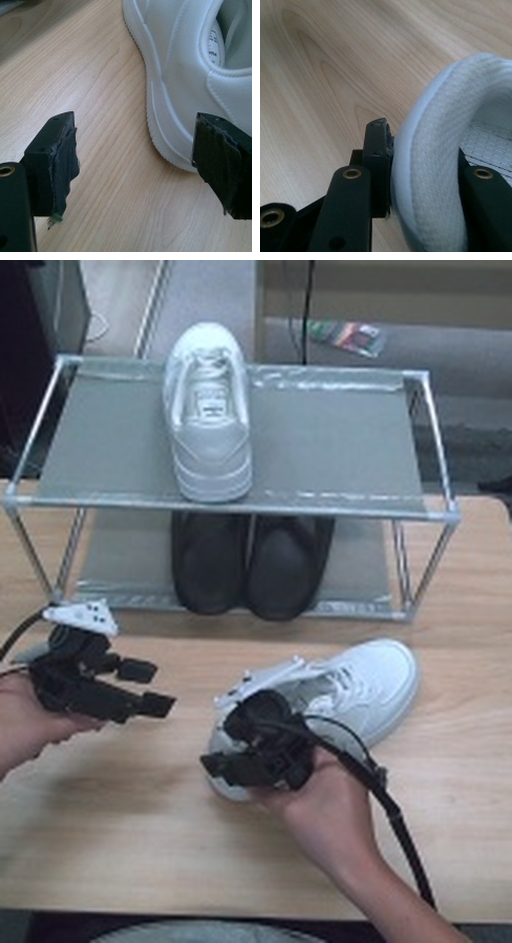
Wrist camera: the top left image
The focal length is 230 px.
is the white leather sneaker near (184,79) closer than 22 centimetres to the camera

Yes

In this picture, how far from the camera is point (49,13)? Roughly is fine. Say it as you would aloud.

Twenty-four centimetres

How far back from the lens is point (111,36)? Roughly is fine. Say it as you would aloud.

Twenty-six centimetres

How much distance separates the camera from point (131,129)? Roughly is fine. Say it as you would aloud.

Twenty-one centimetres

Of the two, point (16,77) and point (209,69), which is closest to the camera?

Point (209,69)

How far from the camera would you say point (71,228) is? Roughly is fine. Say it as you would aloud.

Fifteen centimetres

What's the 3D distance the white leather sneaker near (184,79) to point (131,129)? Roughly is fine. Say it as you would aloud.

Seven centimetres

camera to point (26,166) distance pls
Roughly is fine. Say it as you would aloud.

Seven centimetres

